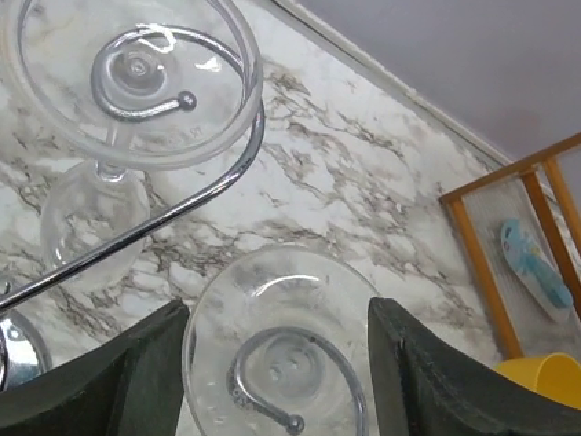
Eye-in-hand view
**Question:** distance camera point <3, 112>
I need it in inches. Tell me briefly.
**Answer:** Roughly 18.1 inches from the viewpoint.

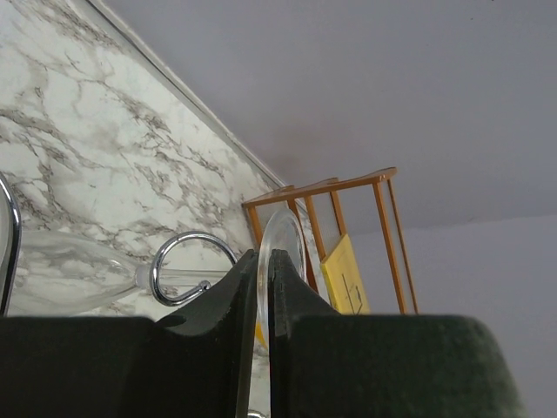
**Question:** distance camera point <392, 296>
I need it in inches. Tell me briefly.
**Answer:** Roughly 38.5 inches from the viewpoint.

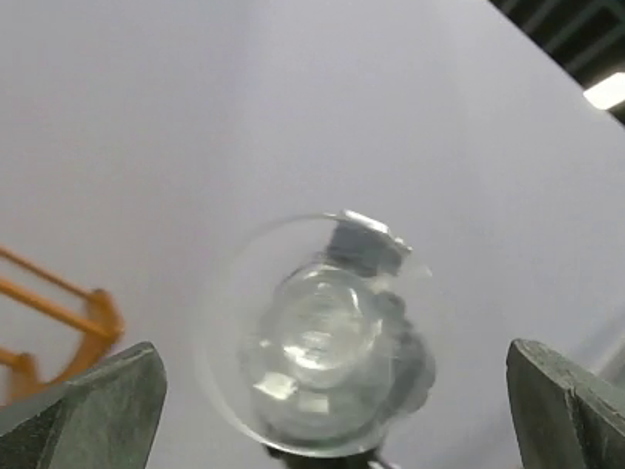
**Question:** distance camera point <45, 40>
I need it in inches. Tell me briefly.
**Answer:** Roughly 35.2 inches from the viewpoint.

